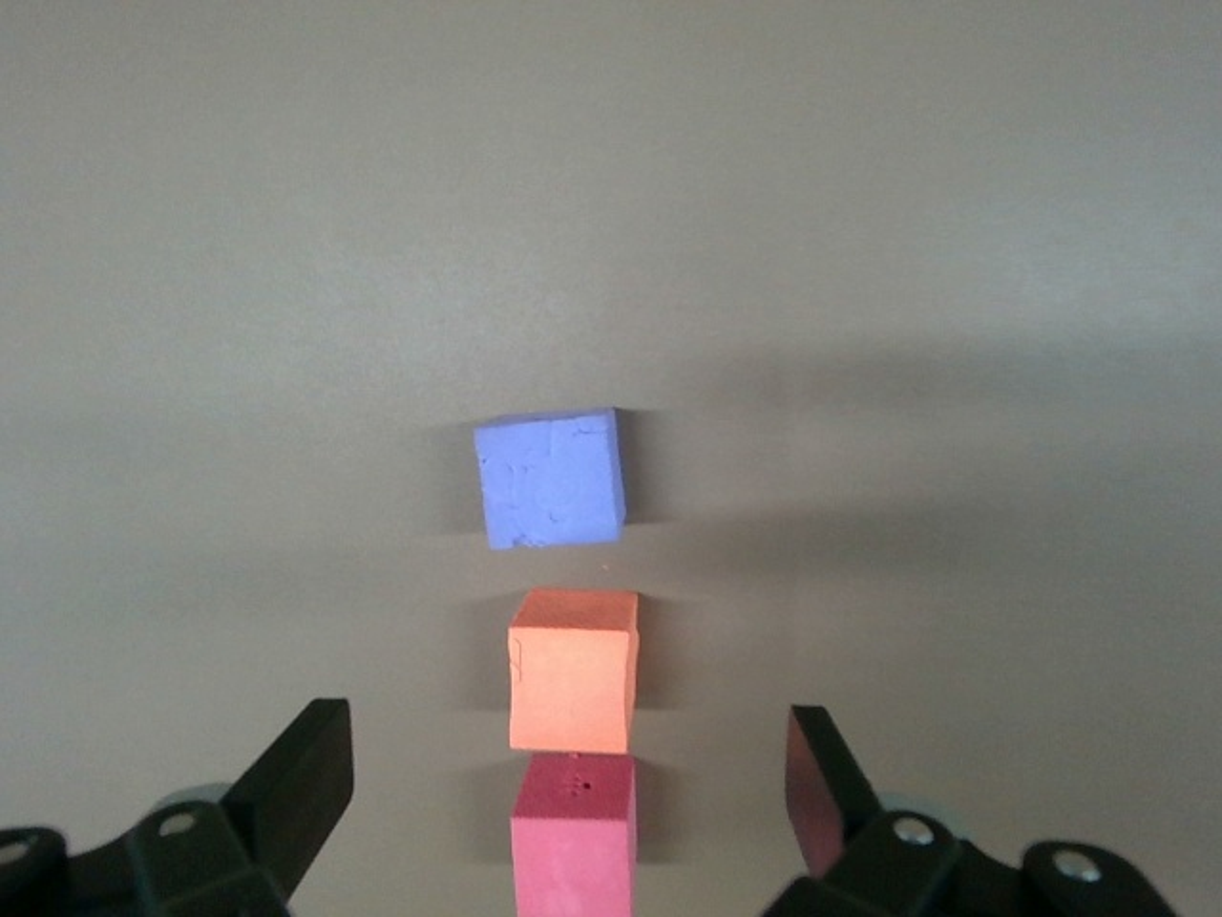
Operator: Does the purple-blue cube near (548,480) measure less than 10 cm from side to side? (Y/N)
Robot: Y.
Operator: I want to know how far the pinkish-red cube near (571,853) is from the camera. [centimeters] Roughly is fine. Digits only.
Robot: 38
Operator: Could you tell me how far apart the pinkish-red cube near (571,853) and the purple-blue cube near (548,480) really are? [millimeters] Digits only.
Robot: 194
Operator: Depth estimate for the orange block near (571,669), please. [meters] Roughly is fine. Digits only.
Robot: 0.36
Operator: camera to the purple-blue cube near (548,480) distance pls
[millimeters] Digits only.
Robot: 344
